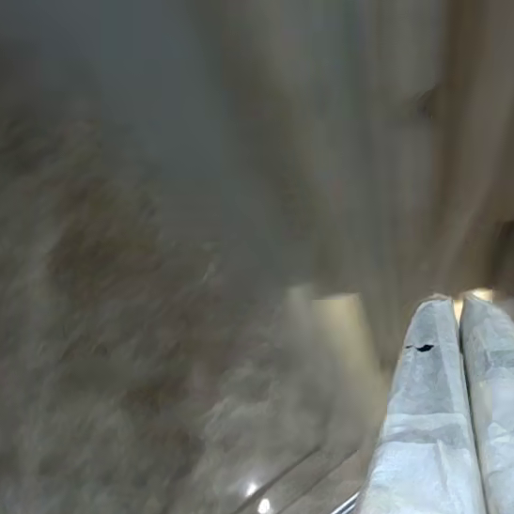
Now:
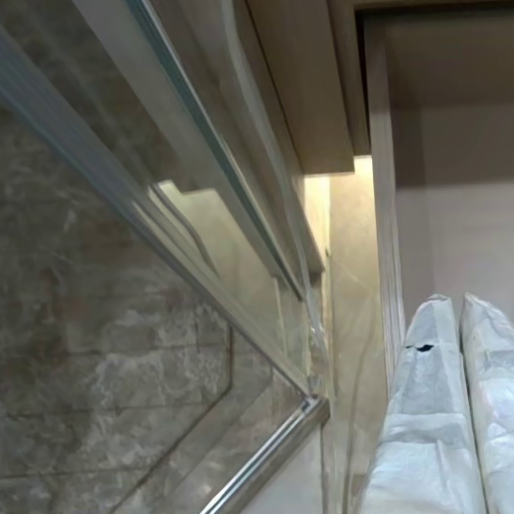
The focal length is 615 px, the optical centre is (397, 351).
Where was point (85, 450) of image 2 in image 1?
[194, 475]
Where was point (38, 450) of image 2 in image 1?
[157, 468]
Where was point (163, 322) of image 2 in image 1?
[275, 378]
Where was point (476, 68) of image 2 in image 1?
out of view
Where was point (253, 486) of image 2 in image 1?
out of view
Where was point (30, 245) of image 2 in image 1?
[172, 289]
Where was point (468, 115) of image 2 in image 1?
out of view
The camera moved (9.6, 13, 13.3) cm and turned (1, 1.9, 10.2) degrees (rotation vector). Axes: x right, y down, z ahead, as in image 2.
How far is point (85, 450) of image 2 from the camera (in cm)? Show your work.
In image 1: (194, 475)
Lens distortion: small
Without the rotation = (194, 475) rotated by (-1, -1.9, -10.2) degrees = (197, 524)
Shift in x = 197 − 85 = 112 px
Pixels from centre = 197 − 397 = -200 px
Depth = (focal length × move right − pixels from centre × move ahead) ÷ shift = (615 × 9.6 − (-200) × 13.3) ÷ 112 = (5904 − (-2660)) ÷ 112 = 8564 ÷ 112 = 76.5 cm
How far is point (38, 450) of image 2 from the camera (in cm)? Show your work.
In image 1: (157, 468)
Lens distortion: small
Without the rotation = (157, 468) rotated by (-1, -1.9, -10.2) degrees = (158, 524)
Shift in x = 158 − 38 = 120 px
Pixels from centre = 158 − 397 = -239 px
Depth = (focal length × move right − pixels from centre × move ahead) ÷ shift = (615 × 9.6 − (-239) × 13.3) ÷ 120 = (5904 − (-3178.7)) ÷ 120 = 9082.7 ÷ 120 = 75.7 cm
